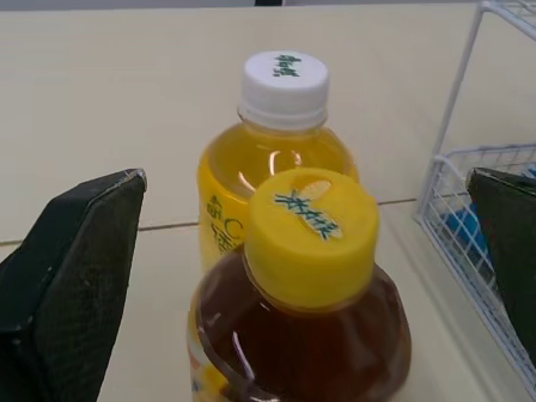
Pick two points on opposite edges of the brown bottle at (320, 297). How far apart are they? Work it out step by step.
Physical size ≈ 4.9 cm
Edge pixels: (195, 297), (399, 297)
Apparent size = 399 - 195 = 204 px
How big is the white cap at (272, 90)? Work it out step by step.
Physical size ≈ 2.9 cm
Edge pixels: (242, 90), (328, 90)
Apparent size = 328 - 242 = 86 px
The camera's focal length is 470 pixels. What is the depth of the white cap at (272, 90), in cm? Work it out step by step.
Distance from the camera = focal length * physical size / apparent size = 470 * 2.9 / 86 = 15.8 cm
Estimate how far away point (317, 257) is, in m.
0.086
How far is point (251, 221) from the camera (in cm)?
9.3
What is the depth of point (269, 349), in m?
0.101
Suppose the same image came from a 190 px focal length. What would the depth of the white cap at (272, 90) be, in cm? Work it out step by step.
Distance from the camera = focal length * physical size / apparent size = 190 * 2.9 / 86 = 6.4 cm
